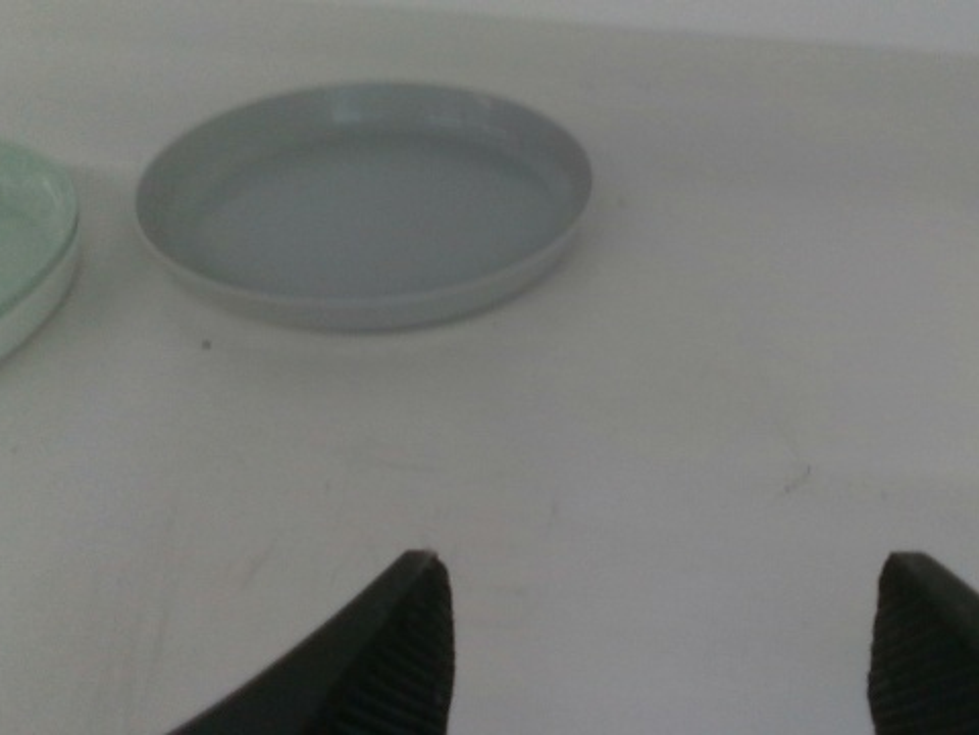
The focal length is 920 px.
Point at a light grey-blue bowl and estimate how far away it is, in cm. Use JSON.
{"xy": [364, 197], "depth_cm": 41.3}
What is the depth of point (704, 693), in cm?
24.6
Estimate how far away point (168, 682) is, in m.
0.24
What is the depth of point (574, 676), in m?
0.25
